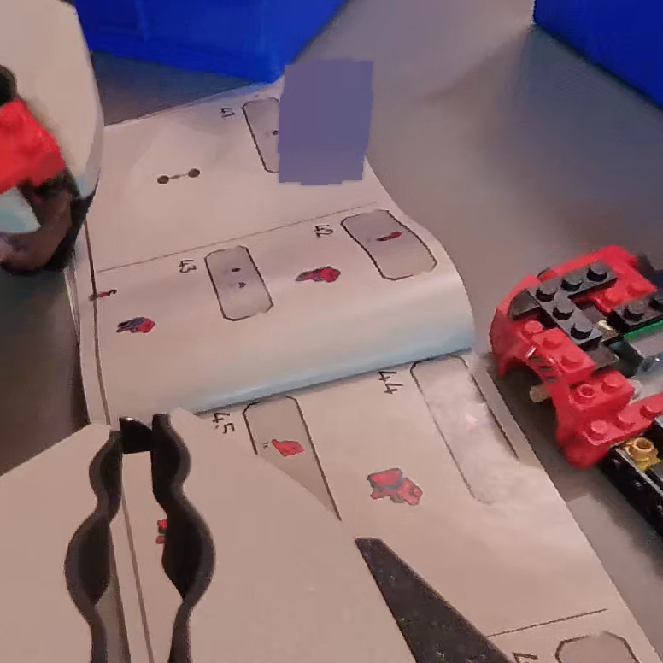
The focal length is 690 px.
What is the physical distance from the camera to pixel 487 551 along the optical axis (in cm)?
19.7

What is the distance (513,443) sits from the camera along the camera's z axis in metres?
0.22

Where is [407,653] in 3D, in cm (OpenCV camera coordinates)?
(0.9, 3.7, 7.7)

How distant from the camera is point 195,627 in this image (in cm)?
7.4

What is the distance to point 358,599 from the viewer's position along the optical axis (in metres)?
0.08

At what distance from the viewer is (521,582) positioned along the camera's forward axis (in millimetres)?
191

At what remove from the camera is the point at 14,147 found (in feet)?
0.46

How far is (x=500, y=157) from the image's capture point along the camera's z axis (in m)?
0.32

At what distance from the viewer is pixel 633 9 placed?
1.088ft

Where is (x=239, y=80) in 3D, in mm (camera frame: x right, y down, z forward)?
(-50, -118, 368)

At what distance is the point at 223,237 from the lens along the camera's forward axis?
0.29 meters
